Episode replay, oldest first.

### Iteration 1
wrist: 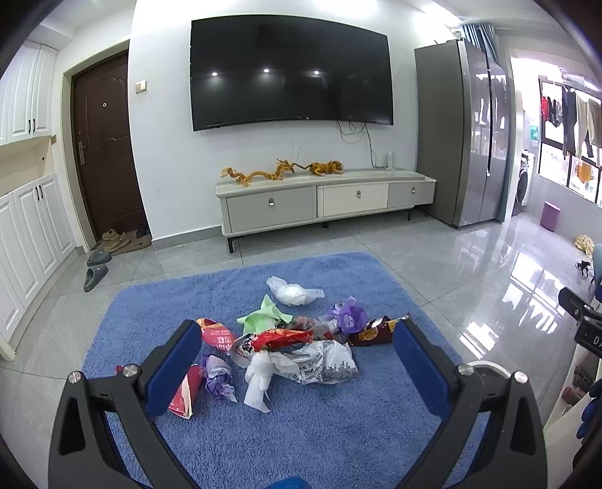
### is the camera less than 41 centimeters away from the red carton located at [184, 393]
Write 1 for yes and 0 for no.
1

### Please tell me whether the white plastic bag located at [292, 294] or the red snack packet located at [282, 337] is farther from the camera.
white plastic bag


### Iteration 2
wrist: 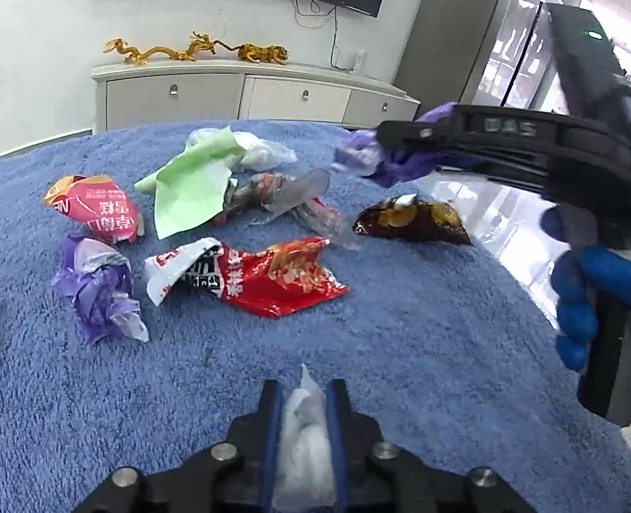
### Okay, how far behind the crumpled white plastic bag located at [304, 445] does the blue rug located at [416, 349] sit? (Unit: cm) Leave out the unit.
8.6

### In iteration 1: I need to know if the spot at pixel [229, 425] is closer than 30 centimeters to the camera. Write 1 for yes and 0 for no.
1

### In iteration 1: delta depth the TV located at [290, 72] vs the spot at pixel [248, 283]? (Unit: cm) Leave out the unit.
78.9


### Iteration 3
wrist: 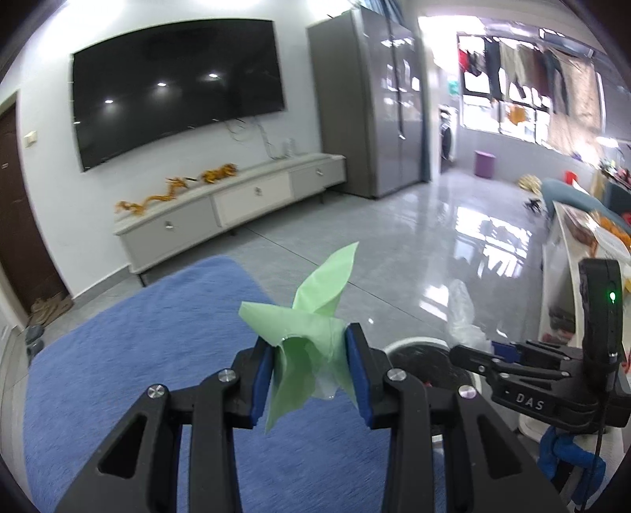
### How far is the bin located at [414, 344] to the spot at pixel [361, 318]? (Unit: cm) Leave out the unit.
43.7

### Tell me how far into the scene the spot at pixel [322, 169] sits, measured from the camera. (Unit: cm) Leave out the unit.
185.1

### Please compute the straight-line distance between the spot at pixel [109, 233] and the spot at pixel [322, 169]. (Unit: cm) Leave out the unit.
168.0

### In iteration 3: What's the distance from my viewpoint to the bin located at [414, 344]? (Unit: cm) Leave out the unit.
49.2

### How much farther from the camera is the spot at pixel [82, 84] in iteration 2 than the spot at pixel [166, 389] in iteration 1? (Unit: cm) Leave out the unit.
95.8

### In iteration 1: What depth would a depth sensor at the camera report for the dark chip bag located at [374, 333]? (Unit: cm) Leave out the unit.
27.8

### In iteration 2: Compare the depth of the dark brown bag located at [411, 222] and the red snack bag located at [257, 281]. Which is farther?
dark brown bag

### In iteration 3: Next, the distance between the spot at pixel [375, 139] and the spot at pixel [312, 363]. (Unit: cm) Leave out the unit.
193.2

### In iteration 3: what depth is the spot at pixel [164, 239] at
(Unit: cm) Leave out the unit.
124.2

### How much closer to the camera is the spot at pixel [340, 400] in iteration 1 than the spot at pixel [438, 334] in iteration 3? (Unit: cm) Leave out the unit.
58.0

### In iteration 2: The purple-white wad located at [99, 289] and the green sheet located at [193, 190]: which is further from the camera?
green sheet

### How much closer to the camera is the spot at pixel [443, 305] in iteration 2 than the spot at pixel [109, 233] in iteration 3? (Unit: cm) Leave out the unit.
96.5

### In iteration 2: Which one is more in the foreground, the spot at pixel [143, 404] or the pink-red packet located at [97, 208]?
spot at pixel [143, 404]

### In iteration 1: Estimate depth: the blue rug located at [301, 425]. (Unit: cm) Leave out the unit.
19.9

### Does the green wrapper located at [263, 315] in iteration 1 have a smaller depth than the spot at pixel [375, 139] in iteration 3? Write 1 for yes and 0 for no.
1

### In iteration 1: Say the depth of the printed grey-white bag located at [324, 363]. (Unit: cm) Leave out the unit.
23.8

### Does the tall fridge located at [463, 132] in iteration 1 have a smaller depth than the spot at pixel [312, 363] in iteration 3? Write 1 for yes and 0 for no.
0

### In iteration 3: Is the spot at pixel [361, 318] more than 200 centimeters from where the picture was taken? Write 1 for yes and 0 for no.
0

